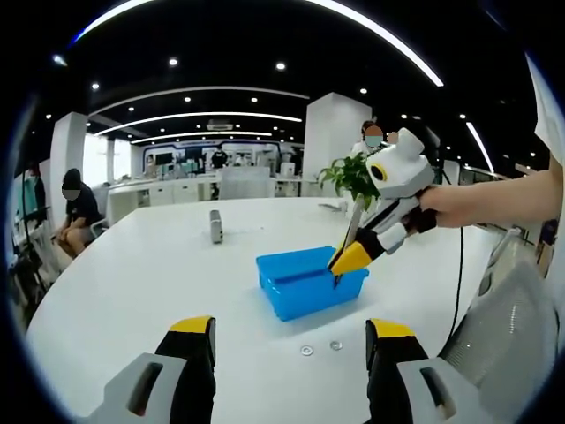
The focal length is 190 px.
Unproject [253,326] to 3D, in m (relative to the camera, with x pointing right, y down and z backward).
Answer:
(-0.054, 0.139, -0.236)

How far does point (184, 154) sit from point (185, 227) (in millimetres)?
5092

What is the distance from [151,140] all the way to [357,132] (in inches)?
223.57

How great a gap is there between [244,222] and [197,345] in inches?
25.28

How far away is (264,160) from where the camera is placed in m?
3.708

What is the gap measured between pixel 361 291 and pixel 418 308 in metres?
0.121

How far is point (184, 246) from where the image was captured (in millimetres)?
455

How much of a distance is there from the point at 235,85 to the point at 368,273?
3.953 metres

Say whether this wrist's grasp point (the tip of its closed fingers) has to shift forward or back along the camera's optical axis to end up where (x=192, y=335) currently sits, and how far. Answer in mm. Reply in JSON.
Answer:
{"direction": "back", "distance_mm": 43}

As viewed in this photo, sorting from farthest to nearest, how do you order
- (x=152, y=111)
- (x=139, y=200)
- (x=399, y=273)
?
1. (x=152, y=111)
2. (x=139, y=200)
3. (x=399, y=273)

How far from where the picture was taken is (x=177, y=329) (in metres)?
0.075

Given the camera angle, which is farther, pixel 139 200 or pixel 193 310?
pixel 139 200

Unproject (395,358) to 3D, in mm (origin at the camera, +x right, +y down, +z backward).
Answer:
(45, 56, -56)

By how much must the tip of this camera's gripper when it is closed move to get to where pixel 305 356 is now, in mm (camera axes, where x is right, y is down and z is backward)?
(13, 100, -76)

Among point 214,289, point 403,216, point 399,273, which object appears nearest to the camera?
point 403,216

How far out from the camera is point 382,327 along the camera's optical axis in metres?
0.086

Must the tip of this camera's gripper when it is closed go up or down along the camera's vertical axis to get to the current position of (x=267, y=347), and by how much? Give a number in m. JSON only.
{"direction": "down", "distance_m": 0.094}

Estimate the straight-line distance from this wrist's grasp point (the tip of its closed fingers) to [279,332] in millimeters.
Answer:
143

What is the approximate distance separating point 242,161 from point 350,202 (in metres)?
4.622

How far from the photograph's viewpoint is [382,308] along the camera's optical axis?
275 mm

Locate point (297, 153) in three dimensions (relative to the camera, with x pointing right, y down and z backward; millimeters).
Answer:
(155, -2096, -4864)

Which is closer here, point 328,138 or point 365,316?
point 365,316

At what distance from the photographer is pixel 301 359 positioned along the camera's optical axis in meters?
0.187

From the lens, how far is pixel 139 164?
13.404ft

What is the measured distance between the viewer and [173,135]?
4.110 metres

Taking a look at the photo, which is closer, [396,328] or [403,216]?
[396,328]

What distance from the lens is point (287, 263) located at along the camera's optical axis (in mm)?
350
